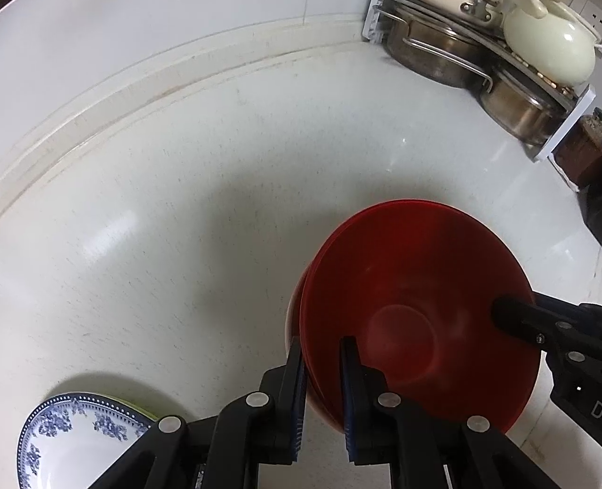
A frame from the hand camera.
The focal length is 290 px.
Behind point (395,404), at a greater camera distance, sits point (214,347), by 118 mm.
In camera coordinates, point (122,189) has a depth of 243 mm.
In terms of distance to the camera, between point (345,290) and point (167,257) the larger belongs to point (167,257).
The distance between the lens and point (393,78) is 377 mm.
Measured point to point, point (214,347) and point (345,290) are 105 mm apart.
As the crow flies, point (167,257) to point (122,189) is 101 mm.
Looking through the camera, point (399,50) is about 392 mm away.
